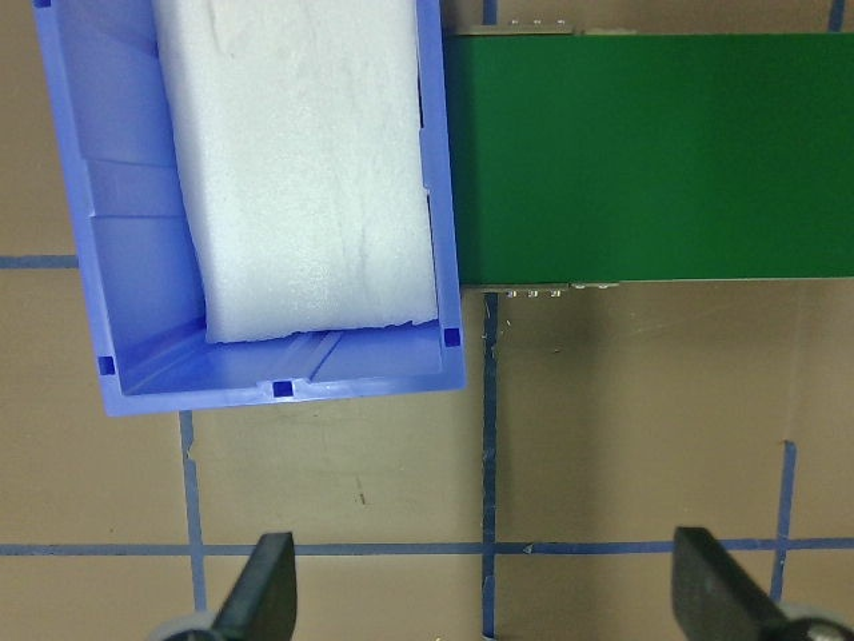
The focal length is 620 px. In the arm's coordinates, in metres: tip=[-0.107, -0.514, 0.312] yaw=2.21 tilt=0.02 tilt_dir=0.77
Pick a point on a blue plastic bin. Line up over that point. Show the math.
Blue plastic bin: pixel (158, 366)
Spot straight below the gripper: (455, 385)
Gap right in the image ≈ -0.179 m
Gap up in the image ≈ 0.006 m
Image right, in the arm's axes = (cos(yaw), sin(yaw)) = (cos(2.21), sin(2.21)) = (-0.597, 0.803)
Image up, in the arm's axes = (-sin(yaw), cos(yaw)) = (-0.803, -0.597)
Move = gap right × image right + gap up × image up = -0.179 × (-0.597, 0.803) + 0.006 × (-0.803, -0.597) = (0.102, -0.147) m
New position = tip + move = (-0.107, -0.514) + (0.102, -0.147) = (-0.005, -0.661) m
Distance to move = √(0.102² + (-0.147)²) = 0.179 m
Already lined up (within 0.02 m)? 0.179 ≥ 0.02, so no
